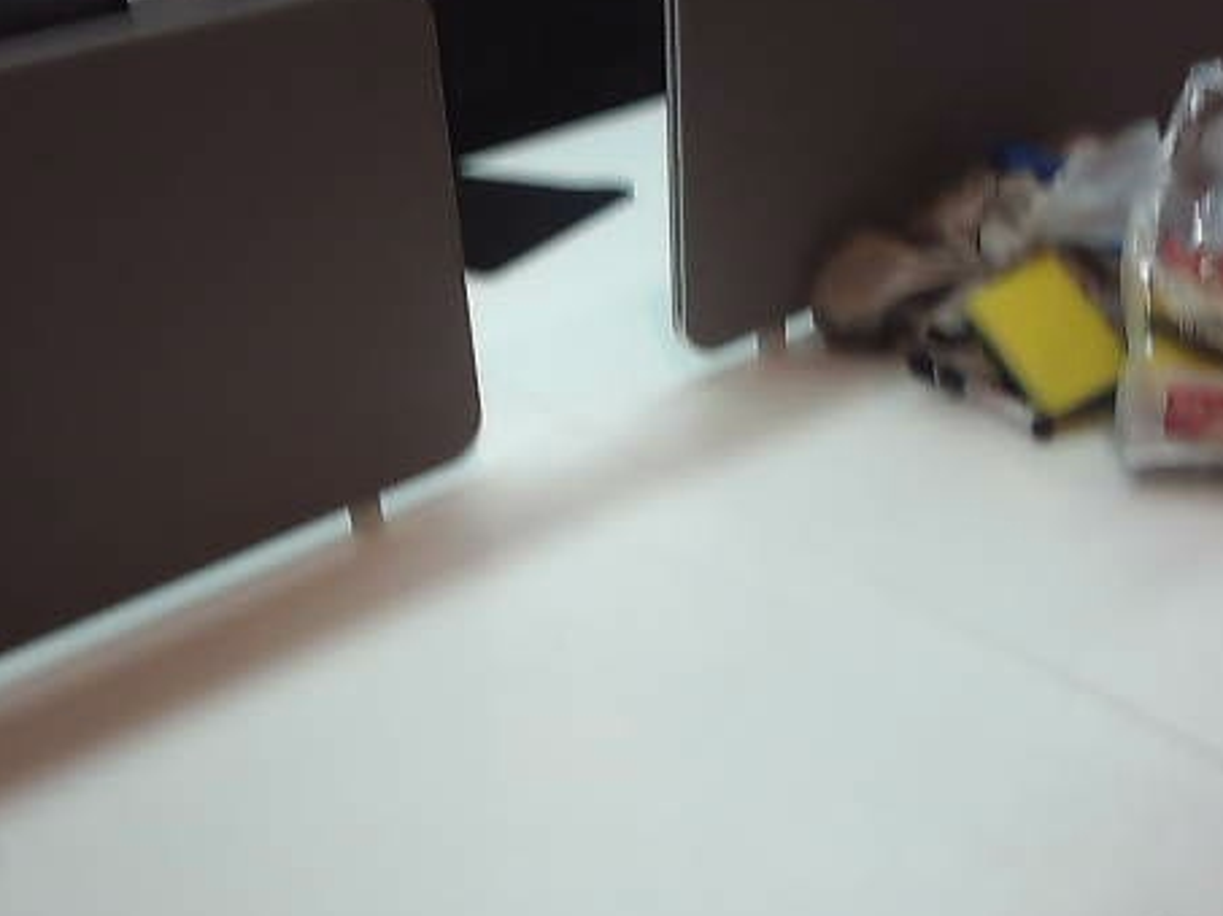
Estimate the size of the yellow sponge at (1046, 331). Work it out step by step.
True span ~ 10.9 cm
Edge pixels: (1006, 276), (1095, 398)
Apparent span = sqrt((1095 - 1006)**2 + (398 - 276)**2) = 151 px
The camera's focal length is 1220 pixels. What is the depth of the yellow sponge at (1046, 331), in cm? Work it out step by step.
Distance = focal length * true span / apparent span = 1220 * 10.9 / 151 = 88.1 cm
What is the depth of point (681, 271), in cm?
96.3
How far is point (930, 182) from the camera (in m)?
1.025
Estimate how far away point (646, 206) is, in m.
1.413
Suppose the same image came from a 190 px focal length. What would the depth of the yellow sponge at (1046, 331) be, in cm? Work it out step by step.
Distance = focal length * true span / apparent span = 190 * 10.9 / 151 = 13.7 cm
